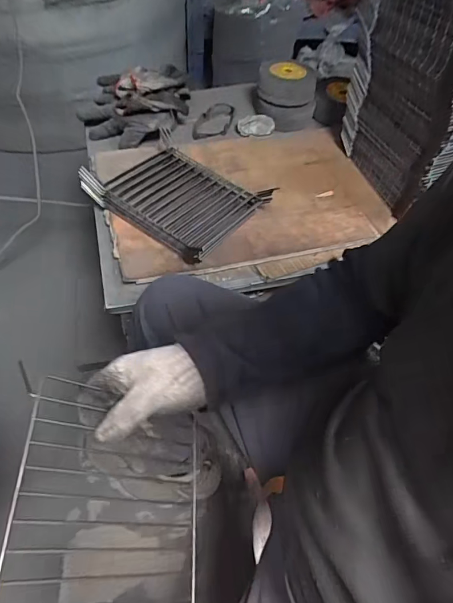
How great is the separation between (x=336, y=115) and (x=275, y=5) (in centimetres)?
97.7

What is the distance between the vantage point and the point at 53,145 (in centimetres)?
165.0

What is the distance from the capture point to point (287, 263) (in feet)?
2.522

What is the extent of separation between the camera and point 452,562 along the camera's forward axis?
250 mm

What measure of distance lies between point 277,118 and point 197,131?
0.197 m

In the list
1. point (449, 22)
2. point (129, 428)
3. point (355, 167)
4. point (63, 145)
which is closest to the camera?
point (129, 428)

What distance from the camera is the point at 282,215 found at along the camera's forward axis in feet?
2.714

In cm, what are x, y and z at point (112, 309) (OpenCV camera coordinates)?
(-19.0, 1.3, 68.3)

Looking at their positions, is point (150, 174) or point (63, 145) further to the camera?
point (63, 145)

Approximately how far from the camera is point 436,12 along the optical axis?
0.666m

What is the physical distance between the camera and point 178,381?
1.358 feet

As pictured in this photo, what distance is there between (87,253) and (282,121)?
767 mm

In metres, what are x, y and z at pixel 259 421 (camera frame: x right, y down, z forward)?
(0.041, 0.151, 0.520)

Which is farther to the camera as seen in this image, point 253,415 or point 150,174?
point 150,174

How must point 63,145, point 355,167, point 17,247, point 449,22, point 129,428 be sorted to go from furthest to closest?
point 63,145 > point 17,247 > point 355,167 > point 449,22 > point 129,428

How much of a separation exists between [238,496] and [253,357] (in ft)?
1.954

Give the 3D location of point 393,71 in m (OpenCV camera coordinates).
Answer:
(0.322, -0.443, 0.783)

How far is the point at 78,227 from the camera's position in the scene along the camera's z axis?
4.733 feet

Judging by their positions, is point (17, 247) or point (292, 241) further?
point (17, 247)

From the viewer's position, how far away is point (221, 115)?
1.017 meters

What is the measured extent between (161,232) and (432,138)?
0.515 metres

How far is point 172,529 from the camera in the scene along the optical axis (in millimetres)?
906

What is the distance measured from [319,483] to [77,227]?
4.254 feet
